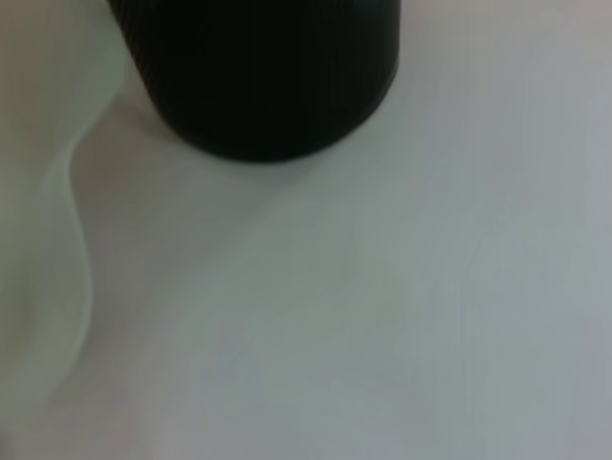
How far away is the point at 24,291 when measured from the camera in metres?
0.240

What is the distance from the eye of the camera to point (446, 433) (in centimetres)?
21.6

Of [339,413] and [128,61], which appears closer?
[339,413]

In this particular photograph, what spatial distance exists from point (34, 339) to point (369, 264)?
0.301ft

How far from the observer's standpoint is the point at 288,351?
22.9 cm

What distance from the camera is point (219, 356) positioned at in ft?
0.755

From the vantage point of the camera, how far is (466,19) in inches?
10.56

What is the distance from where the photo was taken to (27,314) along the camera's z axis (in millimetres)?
237

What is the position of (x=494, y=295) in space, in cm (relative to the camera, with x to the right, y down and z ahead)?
(5.0, 1.7, 23.0)

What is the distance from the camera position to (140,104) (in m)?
0.266

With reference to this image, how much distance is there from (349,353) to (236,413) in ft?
0.109

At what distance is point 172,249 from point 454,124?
3.50 inches

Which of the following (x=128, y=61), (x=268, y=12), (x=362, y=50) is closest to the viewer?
(x=268, y=12)

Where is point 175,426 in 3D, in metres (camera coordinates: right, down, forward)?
(-0.034, 0.051, 0.223)

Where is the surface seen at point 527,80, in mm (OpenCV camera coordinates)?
(65, -44, 257)

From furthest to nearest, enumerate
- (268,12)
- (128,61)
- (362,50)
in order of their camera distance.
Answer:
(128,61) > (362,50) > (268,12)

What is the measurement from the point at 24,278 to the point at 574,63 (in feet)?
0.557

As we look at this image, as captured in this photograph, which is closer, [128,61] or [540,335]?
[540,335]

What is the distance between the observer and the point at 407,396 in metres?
0.221

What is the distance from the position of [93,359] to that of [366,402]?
7.4 centimetres

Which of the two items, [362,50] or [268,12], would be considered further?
[362,50]

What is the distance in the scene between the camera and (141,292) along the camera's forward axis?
0.787 ft

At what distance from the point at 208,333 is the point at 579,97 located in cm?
12.6
